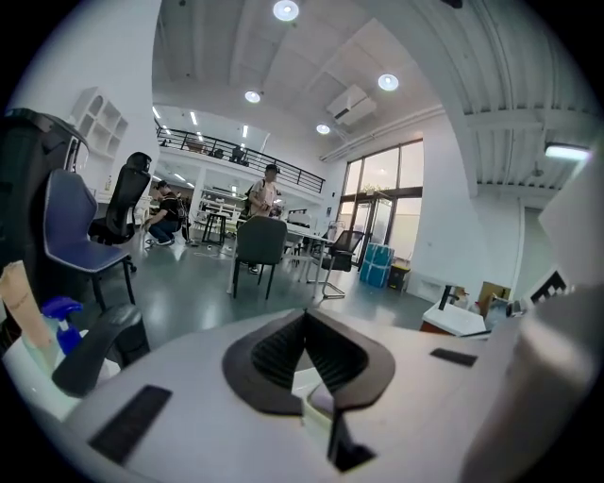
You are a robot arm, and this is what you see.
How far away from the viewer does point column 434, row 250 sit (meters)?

2.33

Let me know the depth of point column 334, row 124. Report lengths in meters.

4.32

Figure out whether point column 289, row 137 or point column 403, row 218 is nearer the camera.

point column 403, row 218

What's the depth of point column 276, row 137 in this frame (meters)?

4.90

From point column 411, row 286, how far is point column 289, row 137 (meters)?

6.45

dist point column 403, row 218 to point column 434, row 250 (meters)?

1.29

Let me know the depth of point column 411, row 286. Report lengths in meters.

2.58

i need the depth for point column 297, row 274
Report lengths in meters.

2.40

